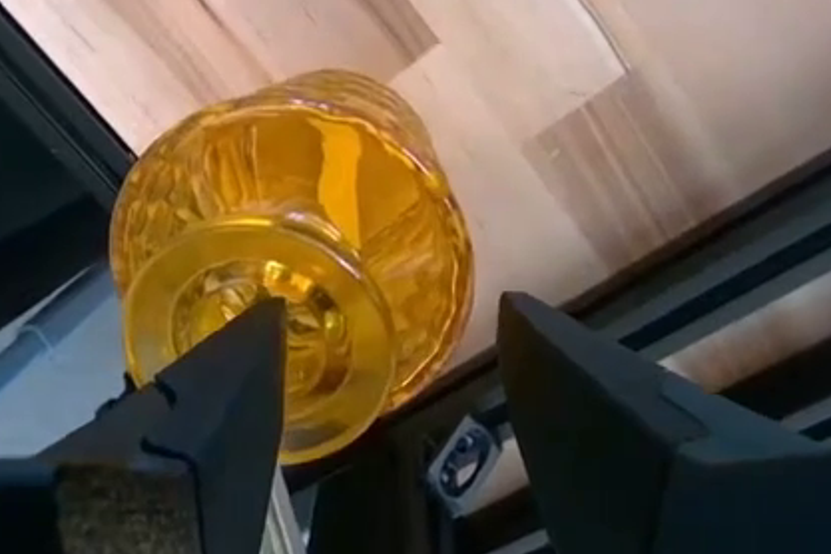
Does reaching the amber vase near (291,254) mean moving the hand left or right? left
